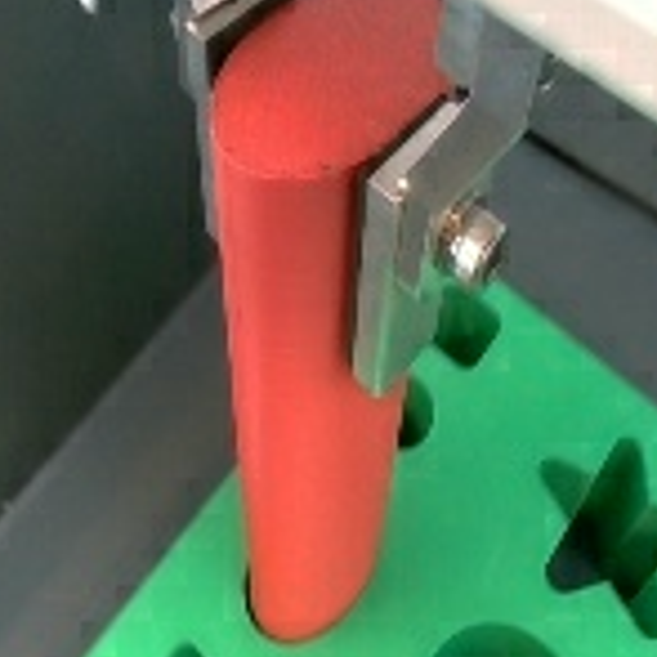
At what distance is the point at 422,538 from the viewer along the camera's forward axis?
0.771ft

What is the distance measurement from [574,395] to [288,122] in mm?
177

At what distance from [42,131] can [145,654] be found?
14.9 cm

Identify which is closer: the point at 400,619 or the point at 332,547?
the point at 332,547

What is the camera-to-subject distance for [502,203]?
37.3 centimetres

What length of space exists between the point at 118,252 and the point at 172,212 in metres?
0.03

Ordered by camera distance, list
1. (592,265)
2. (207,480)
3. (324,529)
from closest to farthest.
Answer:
(324,529) < (207,480) < (592,265)

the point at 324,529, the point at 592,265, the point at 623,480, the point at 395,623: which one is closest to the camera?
the point at 324,529

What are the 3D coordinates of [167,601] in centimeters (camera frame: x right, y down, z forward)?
(-5.3, 6.7, 22.2)

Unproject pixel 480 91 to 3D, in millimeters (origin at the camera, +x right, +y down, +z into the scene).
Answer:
(23, -27, 112)

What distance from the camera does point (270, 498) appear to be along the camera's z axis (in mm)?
169

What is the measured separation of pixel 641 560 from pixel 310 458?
166 millimetres

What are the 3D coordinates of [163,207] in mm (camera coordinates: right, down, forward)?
(-74, -40, 312)

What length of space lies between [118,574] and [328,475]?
0.15m

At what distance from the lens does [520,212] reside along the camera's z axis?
0.37 m

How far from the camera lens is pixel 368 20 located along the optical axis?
137 millimetres

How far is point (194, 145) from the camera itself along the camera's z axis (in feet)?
1.04

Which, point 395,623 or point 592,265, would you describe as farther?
point 592,265

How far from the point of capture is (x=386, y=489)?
0.19m

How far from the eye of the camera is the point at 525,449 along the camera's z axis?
0.826 ft

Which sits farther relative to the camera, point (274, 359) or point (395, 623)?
point (395, 623)

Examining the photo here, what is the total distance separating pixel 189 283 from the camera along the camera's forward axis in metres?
0.34

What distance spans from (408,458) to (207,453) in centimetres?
9.8
